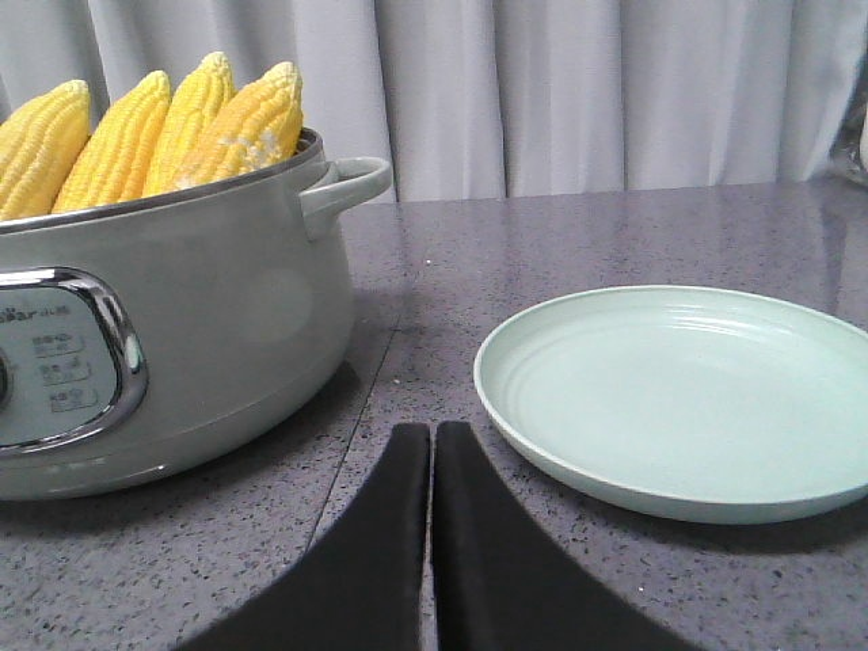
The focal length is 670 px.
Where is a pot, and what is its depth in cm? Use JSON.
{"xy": [172, 322], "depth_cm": 27.2}
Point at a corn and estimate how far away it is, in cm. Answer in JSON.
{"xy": [110, 170], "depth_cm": 38.5}
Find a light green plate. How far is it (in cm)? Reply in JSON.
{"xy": [682, 403], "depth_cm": 33.2}
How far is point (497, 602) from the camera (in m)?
0.07
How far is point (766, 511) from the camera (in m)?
0.24
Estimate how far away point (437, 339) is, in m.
0.44
